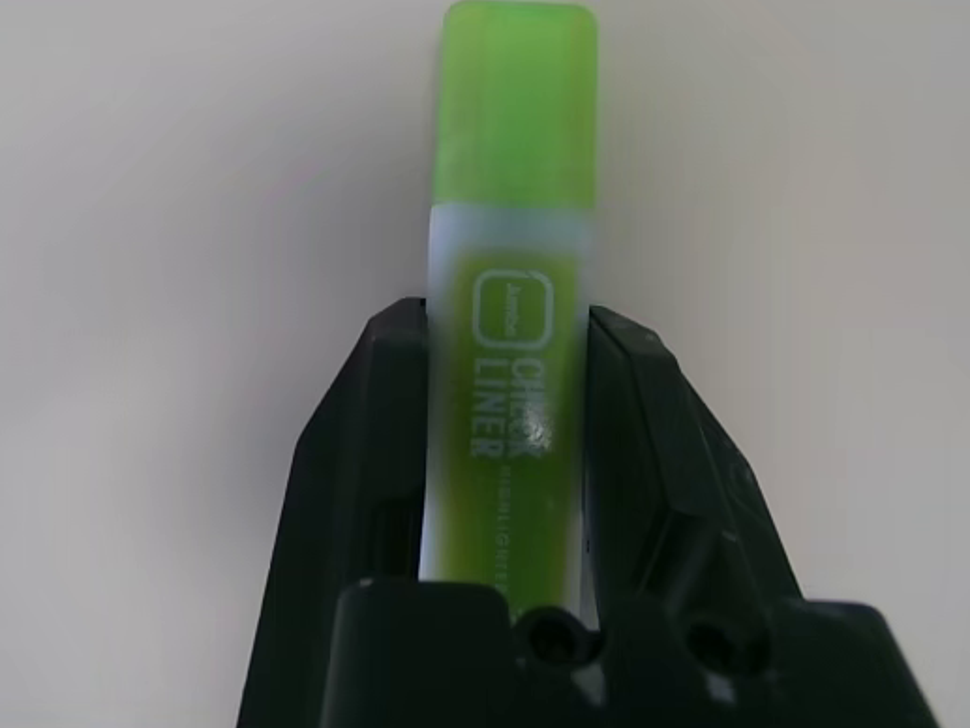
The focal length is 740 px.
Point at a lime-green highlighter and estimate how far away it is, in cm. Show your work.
Pixel: (515, 167)
Endpoints: (426, 305), (586, 311)
Span in pixels = √((586 - 426)² + (311 - 305)²) = 160 px
Real span ≈ 2.3 cm
Depth = focal length × real span / span in pixels = 740 × 2.3 / 160 = 10.6 cm
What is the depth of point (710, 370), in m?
0.116
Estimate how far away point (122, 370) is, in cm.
12.6
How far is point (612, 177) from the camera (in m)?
0.121
